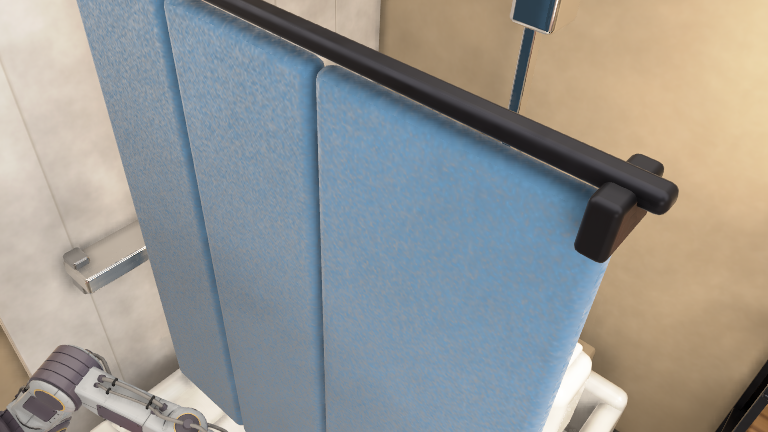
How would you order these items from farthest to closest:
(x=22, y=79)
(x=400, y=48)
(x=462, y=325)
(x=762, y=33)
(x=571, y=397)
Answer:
(x=400, y=48), (x=571, y=397), (x=762, y=33), (x=22, y=79), (x=462, y=325)

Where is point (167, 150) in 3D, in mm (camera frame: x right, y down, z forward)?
(-464, -140, 1366)

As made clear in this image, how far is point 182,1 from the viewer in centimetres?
106.9

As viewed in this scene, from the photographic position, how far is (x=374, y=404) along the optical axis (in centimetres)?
130.2

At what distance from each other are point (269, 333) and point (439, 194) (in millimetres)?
772

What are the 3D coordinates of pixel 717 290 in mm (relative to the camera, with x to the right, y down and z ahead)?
(1060, 237, 2026)

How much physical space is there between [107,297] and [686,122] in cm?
182.1

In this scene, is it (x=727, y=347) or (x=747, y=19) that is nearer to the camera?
(x=747, y=19)

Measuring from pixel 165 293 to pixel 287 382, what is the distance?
0.526 m

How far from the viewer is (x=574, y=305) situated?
0.799m

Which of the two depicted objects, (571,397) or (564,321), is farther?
(571,397)

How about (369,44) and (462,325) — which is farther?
(369,44)

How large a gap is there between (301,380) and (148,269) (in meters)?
0.850

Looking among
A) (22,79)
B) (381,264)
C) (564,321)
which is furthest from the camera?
(22,79)

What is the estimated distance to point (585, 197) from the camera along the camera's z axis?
721 millimetres

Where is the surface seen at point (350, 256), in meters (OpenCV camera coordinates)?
(-0.057, 0.069, 1.087)

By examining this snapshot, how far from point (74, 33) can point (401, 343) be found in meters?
1.098

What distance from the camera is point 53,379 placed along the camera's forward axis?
3.161 feet

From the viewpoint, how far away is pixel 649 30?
5.810 feet

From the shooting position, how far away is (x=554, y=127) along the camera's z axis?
2.134 m

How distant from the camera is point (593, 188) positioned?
2.403 feet

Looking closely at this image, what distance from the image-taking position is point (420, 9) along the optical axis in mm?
2265

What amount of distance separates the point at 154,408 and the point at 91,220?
1.006 metres
